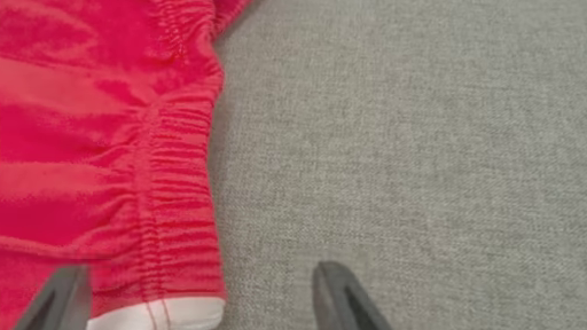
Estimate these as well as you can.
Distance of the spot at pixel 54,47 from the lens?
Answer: 17.2 centimeters
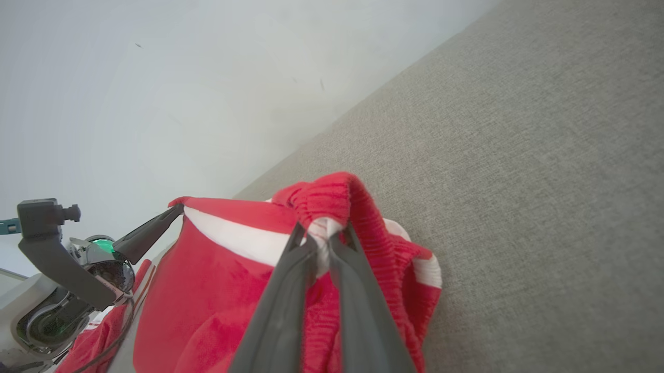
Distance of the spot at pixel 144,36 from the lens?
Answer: 35.8 centimeters
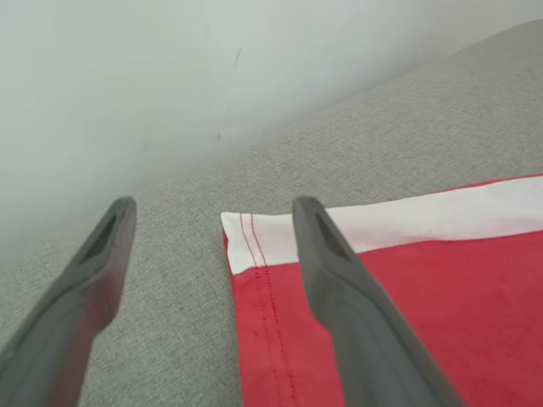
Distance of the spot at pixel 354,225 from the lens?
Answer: 23.1 centimeters
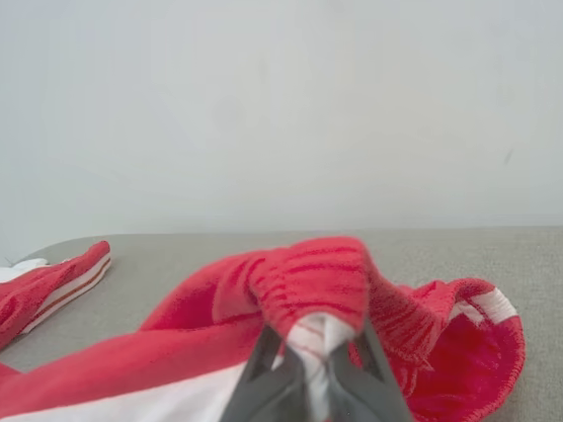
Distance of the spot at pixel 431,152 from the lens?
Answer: 52.4 centimeters
